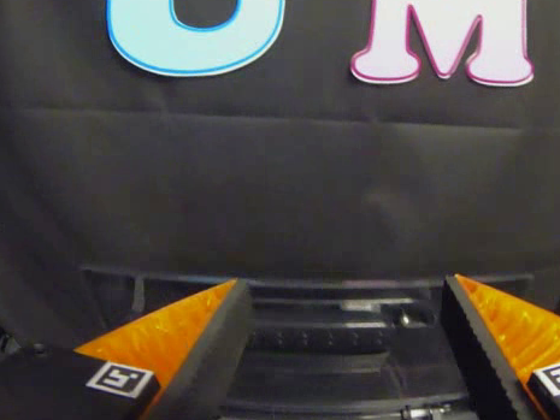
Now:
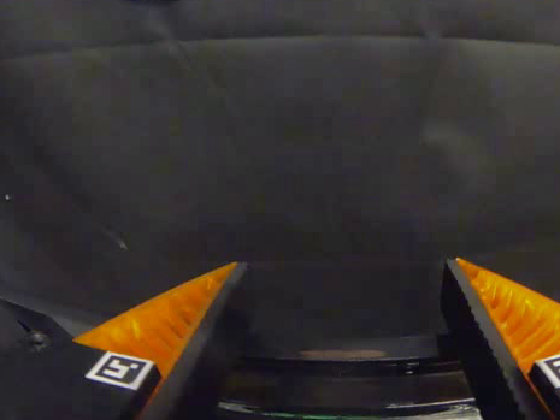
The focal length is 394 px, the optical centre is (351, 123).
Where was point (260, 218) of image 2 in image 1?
[227, 261]
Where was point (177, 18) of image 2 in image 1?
[173, 94]
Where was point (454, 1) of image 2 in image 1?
[393, 92]
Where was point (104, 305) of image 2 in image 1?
[77, 333]
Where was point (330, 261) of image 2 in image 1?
[284, 301]
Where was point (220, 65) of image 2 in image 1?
[205, 135]
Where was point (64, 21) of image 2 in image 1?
[75, 82]
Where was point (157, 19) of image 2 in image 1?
[156, 93]
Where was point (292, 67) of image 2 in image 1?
[261, 140]
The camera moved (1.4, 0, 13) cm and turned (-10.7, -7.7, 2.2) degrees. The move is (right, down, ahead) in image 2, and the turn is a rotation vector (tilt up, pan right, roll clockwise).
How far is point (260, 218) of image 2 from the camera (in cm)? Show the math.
In image 1: (227, 261)
Lens distortion: too large to triangulate
Depth by eye ≈ 54.1 cm
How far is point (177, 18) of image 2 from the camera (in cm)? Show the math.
In image 1: (173, 94)
Lens distortion: too large to triangulate
Depth by eye ≈ 42.6 cm
